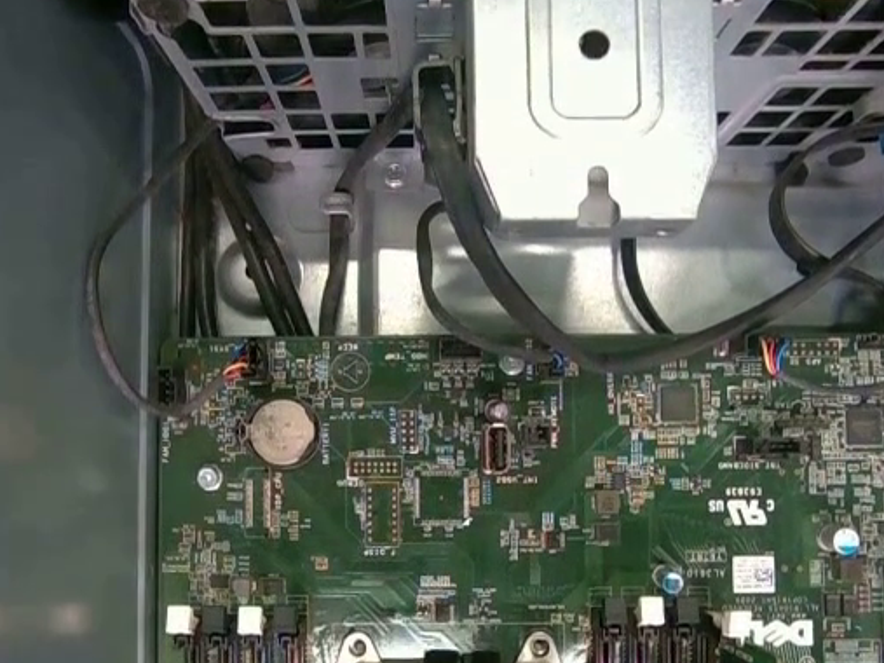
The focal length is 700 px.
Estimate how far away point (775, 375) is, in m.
0.20
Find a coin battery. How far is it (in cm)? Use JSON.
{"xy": [283, 433], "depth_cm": 21.0}
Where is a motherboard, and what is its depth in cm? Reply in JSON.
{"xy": [567, 513], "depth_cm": 21.4}
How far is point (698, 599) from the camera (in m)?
0.21
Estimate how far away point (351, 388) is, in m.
0.22
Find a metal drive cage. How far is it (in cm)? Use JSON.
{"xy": [593, 93], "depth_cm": 13.6}
